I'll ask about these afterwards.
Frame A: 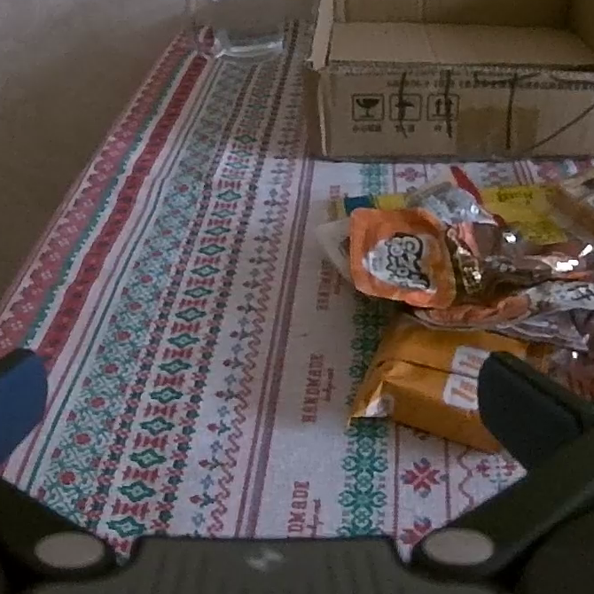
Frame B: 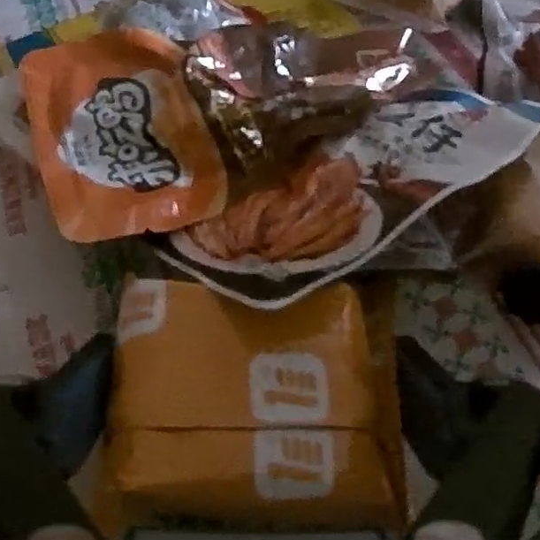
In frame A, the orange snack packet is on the right.
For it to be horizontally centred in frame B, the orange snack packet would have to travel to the right.
